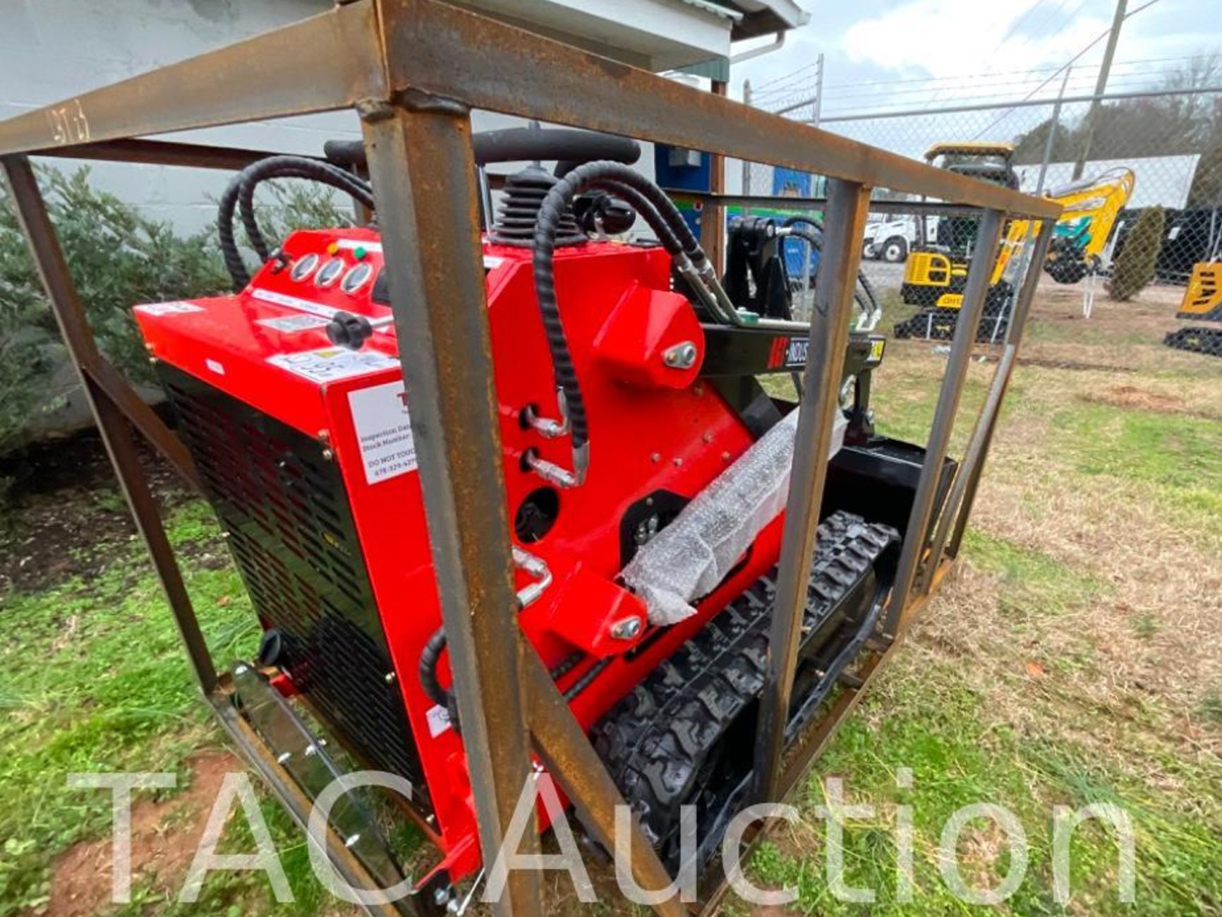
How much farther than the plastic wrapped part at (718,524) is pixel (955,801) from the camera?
~0.25 m

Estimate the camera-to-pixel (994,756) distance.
~1.69 m

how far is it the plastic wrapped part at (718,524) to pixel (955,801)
~0.81 m

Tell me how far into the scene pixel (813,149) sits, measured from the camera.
~0.84 m

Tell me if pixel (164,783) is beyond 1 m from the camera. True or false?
True

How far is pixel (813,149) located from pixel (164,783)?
~1.71 m

